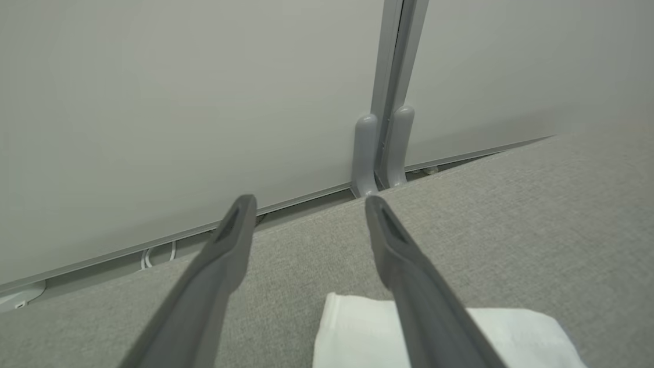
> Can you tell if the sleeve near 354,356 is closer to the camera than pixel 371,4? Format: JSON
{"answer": true}
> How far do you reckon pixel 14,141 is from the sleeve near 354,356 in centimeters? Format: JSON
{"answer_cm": 45.9}
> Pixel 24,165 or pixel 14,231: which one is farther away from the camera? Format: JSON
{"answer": "pixel 14,231"}
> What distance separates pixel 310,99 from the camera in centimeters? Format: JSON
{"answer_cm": 41.2}
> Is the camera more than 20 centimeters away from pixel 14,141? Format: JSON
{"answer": true}
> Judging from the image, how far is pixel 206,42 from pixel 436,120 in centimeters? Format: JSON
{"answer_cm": 39.3}
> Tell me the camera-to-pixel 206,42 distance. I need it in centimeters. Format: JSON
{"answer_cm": 31.6}
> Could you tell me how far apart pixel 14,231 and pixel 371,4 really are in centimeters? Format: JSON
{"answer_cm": 61.7}
